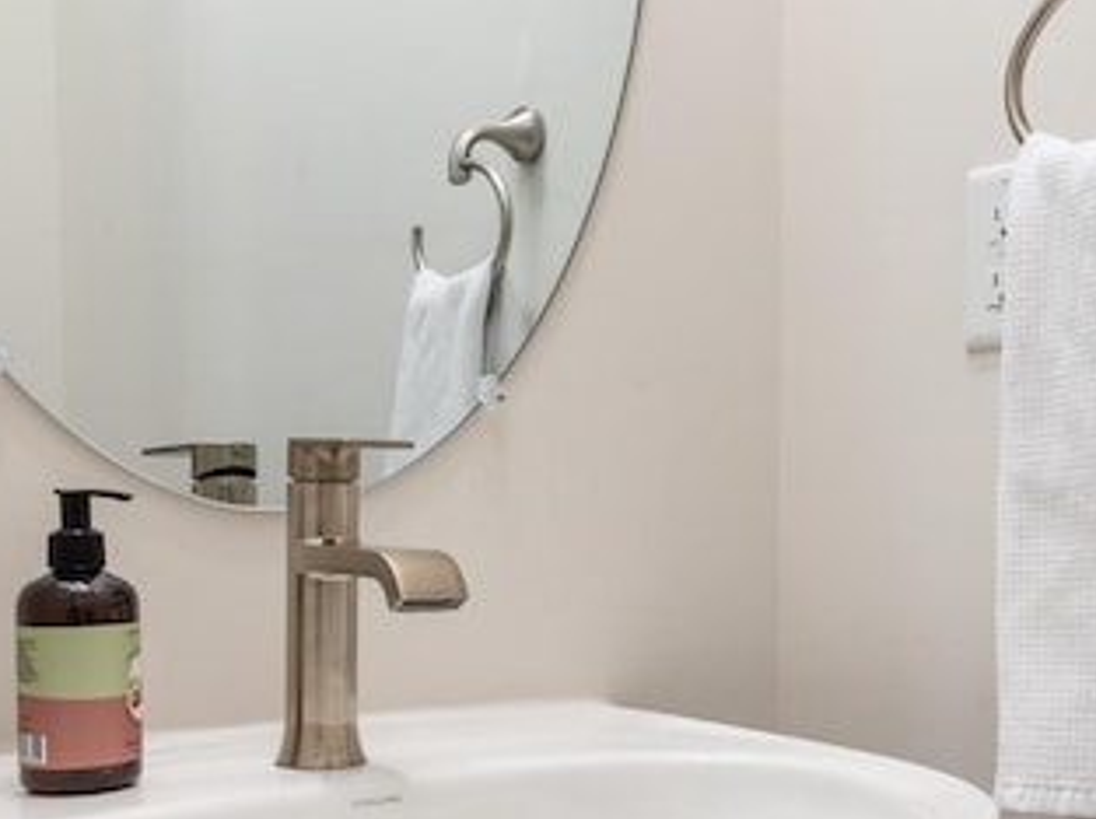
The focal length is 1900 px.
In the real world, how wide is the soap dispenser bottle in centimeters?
about 6.8 cm

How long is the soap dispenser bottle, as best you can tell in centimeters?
about 16.8 cm

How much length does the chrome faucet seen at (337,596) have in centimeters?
about 20.0 cm

